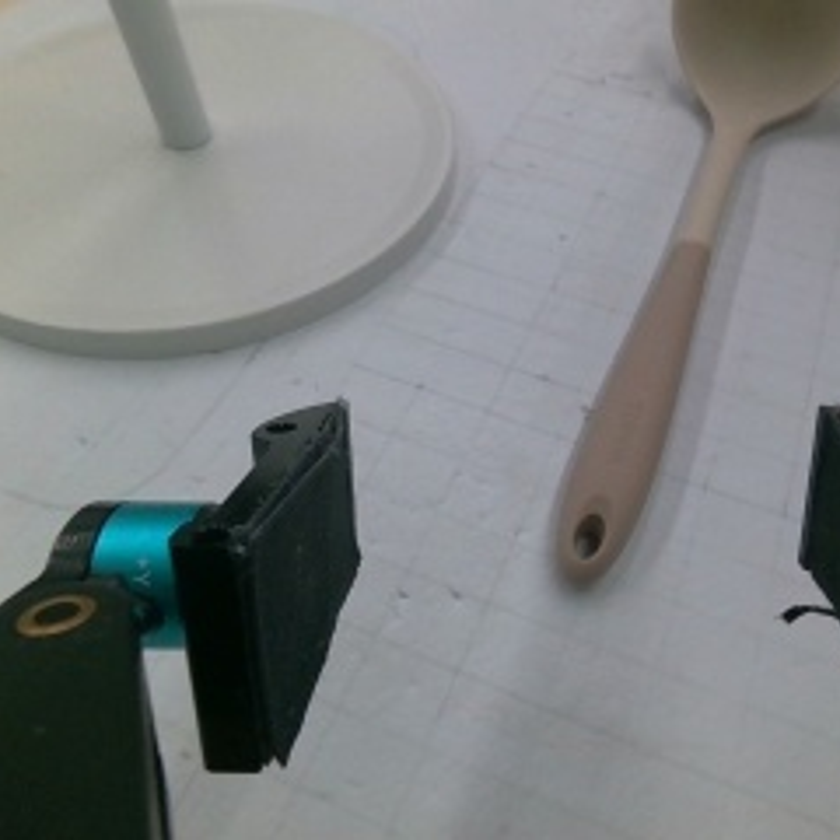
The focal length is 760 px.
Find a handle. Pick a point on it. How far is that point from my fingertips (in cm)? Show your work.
Where the fingertips would meet: pixel (572, 470), depth ≈ 11.4 cm
Handle: pixel (617, 453), depth ≈ 21.7 cm
Ahead = object depth − fingertip depth = 21.7 − 11.4 = 10.3 cm
Right of the fingertips ≈ 2.2 cm
Down from the fingertips ≈ 0.2 cm
Distance = √(ahead² + right² + down²) = √(10.3² + 2.2² + 0.2²) = 10.5 cm
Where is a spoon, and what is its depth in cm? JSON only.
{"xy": [768, 50], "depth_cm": 33.6}
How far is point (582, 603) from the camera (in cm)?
20.7
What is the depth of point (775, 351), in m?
0.263
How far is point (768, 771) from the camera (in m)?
0.184
